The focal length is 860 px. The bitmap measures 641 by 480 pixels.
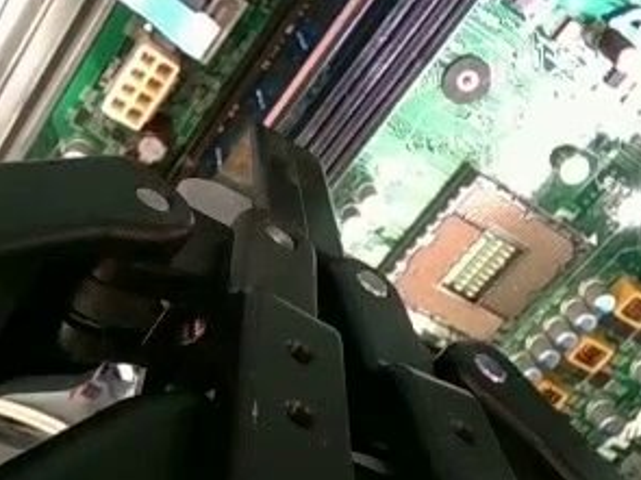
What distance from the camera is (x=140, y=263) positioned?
108mm

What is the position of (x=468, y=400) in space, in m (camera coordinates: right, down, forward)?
(0.017, 0.019, 0.102)

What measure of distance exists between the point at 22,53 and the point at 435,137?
0.344 ft

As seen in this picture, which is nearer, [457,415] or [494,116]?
[457,415]

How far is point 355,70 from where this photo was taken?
0.654ft

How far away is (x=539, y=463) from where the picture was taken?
10.7 centimetres

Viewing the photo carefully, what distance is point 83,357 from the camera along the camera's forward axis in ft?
0.348

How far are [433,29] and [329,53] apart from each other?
1.62 inches

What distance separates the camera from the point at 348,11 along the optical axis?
162 mm

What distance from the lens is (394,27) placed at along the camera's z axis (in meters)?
0.196

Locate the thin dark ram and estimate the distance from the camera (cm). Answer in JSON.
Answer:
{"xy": [309, 31], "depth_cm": 17.3}

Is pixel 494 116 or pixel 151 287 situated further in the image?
pixel 494 116

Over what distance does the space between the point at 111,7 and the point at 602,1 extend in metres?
0.115

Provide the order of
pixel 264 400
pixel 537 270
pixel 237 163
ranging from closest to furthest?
pixel 264 400
pixel 237 163
pixel 537 270

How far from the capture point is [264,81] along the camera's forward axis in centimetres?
18.3

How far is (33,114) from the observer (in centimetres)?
20.9

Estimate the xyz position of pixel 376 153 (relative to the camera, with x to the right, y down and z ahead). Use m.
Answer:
(0.014, -0.022, 0.218)
